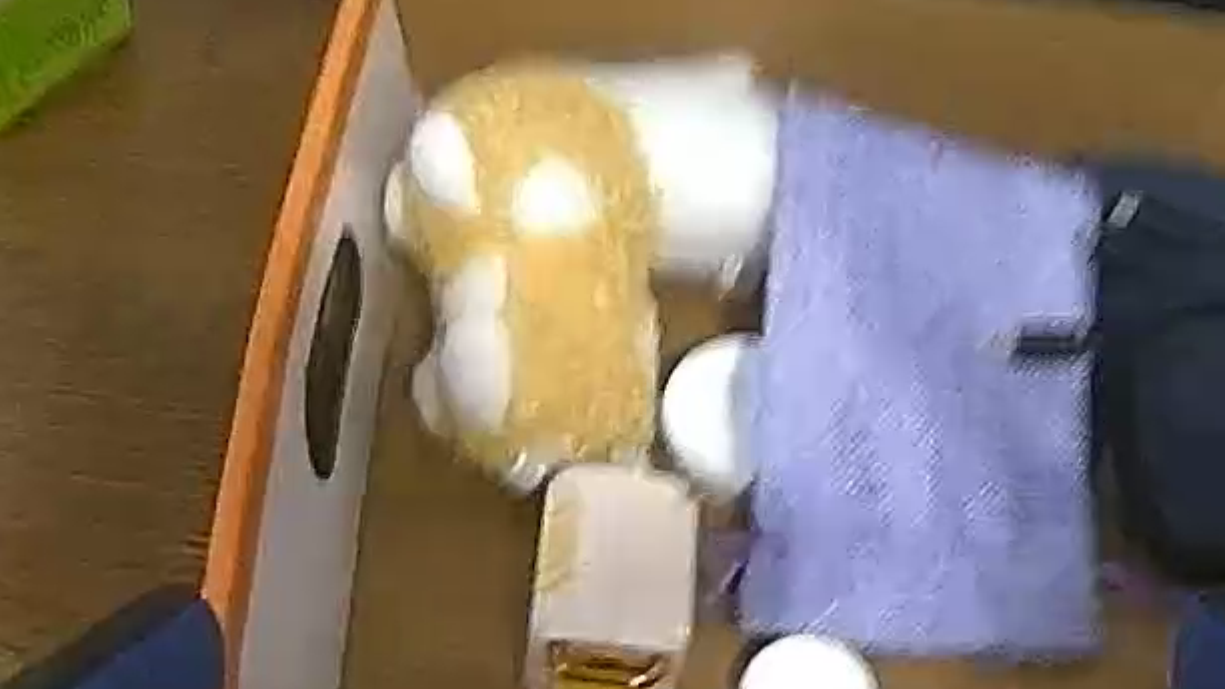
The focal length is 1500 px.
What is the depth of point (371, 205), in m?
0.38
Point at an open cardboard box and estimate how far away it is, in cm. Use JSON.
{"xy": [291, 417], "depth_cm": 30.9}
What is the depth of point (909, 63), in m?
0.43
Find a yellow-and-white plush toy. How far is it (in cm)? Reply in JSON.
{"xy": [531, 257], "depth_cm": 34.7}
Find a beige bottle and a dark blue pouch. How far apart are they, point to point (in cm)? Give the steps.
Beige bottle: pixel (611, 597), depth ≈ 30.9 cm
Dark blue pouch: pixel (1211, 397), depth ≈ 38.0 cm
Gap in the image plane ≈ 15.8 cm
Depth gap = 38.0 − 30.9 = 7.1 cm
Straight-line distance = √(gap in the image plane² + depth gap²) = √(15.8² + 7.1²) = 17.3 cm
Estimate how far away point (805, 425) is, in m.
0.36
